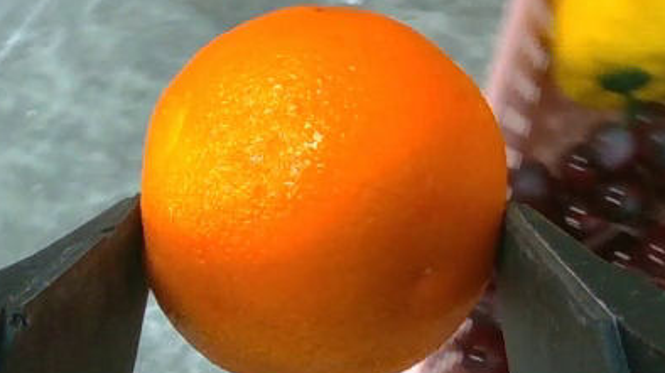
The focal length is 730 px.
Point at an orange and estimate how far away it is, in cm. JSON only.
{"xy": [326, 171], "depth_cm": 11.9}
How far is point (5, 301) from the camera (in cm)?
9.0
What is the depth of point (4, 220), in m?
0.437
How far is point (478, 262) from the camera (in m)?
0.134
